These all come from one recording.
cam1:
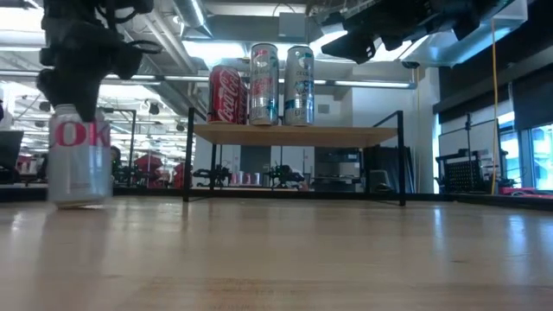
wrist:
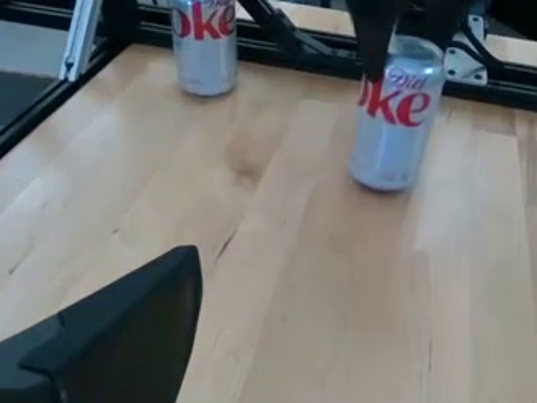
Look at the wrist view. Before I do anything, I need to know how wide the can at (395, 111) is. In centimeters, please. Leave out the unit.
6.3

